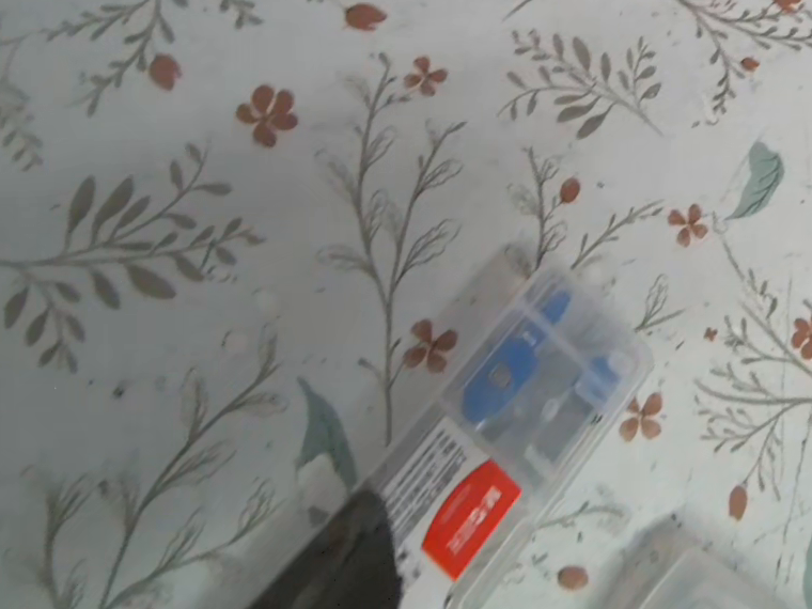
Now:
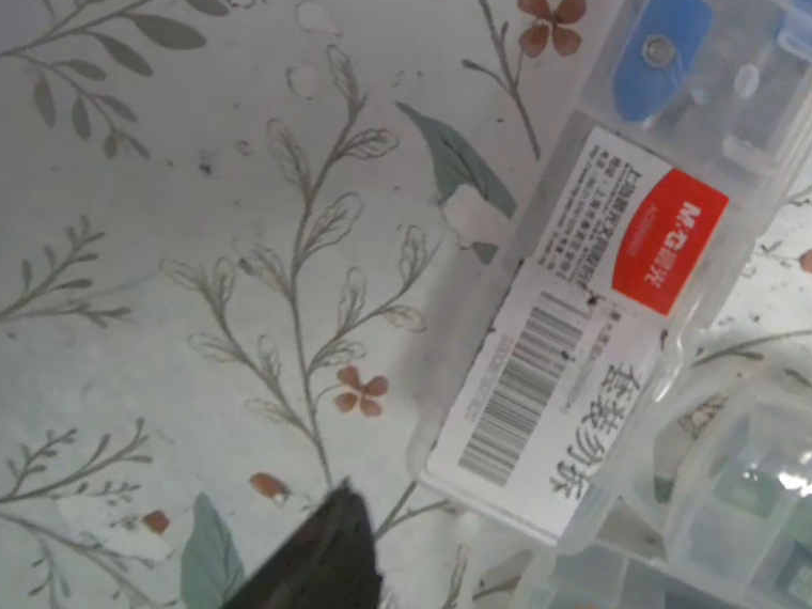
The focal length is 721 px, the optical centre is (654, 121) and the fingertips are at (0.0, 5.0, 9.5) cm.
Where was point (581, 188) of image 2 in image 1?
[422, 460]
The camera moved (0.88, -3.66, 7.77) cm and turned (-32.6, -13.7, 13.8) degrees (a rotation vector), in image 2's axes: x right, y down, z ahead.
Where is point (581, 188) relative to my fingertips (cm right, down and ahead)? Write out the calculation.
Same point in image 1: (422, 460)
Lens distortion: small, but non-square pixels can throw off triangulation
Depth ≈ 12.8 cm
Right of the camera = (x - centre x) * depth / focal length = (581 - 654) * 12.8 / 721 = -1.3 cm
Down from the camera = (y - centre y) * depth / focal length = (188 - 121) * 12.8 / 721 = 1.2 cm
From the fingertips = (right, down, depth) - fingertips = (-1.3, 1.2, 12.8) - (0.0, 5.0, 9.5) = (-1.3, -3.8, 3.3) cm
Between the fingers? no
